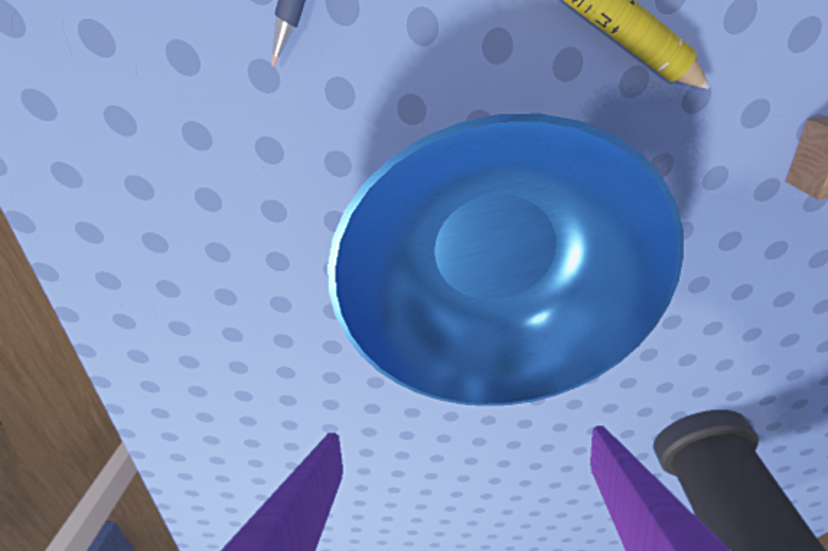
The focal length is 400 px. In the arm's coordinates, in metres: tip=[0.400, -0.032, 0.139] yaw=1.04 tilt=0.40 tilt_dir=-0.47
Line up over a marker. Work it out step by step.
Marker: pixel (616, 15)
Spot straight below the gripper: (452, 208)
Offset right in the picture: about 0.071 m
Offset up in the picture: about 0.089 m
Picture right, in the arm's axes = (cos(yaw), sin(yaw)) = (cos(1.04), sin(1.04)) = (0.506, 0.862)
Picture up, in the arm's axes = (-sin(yaw), cos(yaw)) = (-0.862, 0.506)
Move = offset right * picture right + offset up * picture up = 0.071 * (0.506, 0.862) + 0.089 * (-0.862, 0.506) = (-0.041, 0.106) m
Target = tip + move = (0.400, -0.032) + (-0.041, 0.106) = (0.359, 0.074) m
Length of the move = sqrt((-0.041)^2 + 0.106^2) = 0.114 m
Lined up before moving (within 0.02 m)? 0.114 >= 0.02, so no
